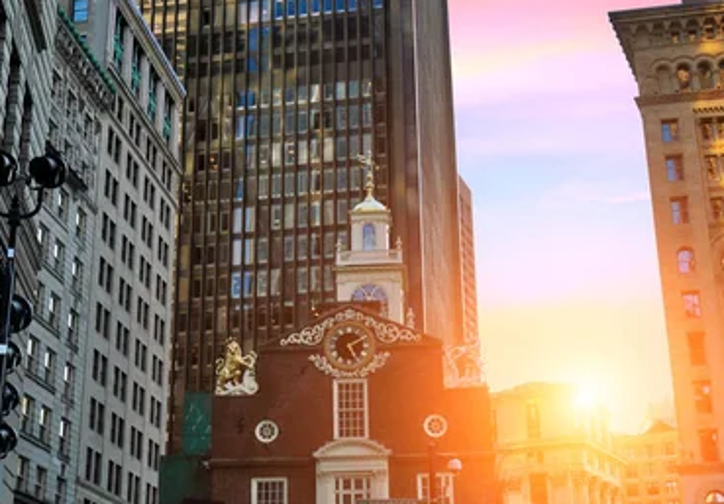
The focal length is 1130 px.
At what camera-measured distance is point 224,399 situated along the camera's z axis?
202ft

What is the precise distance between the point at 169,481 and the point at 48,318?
17837mm

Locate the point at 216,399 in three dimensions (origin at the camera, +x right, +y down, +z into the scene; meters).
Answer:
(-7.79, 7.90, 61.38)

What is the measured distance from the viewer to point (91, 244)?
247 ft

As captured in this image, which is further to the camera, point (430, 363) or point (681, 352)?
point (681, 352)

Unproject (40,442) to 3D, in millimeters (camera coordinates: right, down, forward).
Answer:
(-18016, 10650, 64266)

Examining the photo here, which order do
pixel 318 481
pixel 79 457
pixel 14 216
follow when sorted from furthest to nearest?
1. pixel 79 457
2. pixel 318 481
3. pixel 14 216

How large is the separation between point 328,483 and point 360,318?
358 inches

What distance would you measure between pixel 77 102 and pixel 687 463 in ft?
153

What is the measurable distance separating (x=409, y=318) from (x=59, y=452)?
22.1m

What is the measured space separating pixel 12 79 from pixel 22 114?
188cm

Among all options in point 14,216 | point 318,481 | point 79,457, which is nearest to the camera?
point 14,216

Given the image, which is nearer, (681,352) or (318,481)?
(318,481)

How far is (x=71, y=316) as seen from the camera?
235 ft

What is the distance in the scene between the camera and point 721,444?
7592cm

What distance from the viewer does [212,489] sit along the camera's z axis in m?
59.2

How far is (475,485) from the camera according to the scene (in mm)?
58907

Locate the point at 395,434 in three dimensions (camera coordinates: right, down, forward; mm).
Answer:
(1766, 9624, 60121)

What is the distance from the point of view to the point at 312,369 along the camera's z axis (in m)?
61.6

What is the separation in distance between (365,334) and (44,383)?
18.9 metres

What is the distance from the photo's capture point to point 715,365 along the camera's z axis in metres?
78.0

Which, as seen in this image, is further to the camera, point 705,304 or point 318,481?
point 705,304

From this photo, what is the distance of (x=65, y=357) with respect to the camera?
69.6 m
